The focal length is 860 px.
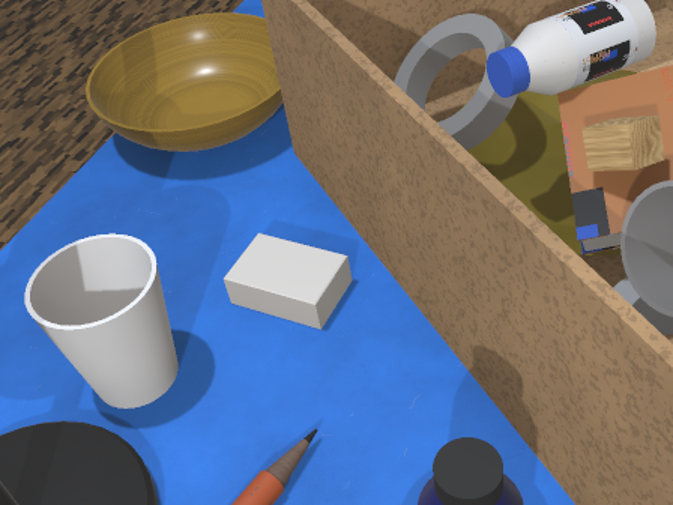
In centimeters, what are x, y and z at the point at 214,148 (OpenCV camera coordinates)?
(-10.5, -9.0, 75.2)

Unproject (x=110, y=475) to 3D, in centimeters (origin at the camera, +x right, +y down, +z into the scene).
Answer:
(-13.1, 13.0, 51.0)

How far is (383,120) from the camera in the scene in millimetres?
501

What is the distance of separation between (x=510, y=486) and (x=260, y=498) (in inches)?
6.30

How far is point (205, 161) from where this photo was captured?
73.9cm

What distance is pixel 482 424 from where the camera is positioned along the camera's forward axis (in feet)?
1.685

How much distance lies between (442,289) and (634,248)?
0.392ft

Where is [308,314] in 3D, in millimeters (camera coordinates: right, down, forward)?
(-18, 42, 579)

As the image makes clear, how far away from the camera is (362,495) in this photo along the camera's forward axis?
0.492 meters

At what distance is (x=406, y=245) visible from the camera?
1.824ft

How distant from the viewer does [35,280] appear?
20.66 inches

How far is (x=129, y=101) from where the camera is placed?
78.8cm

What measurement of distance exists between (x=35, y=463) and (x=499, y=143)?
41.1cm

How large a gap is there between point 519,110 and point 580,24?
0.561 ft

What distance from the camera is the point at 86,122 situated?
7.701 feet

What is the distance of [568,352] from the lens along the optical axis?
39.9 centimetres

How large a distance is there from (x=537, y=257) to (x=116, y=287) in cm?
29.4
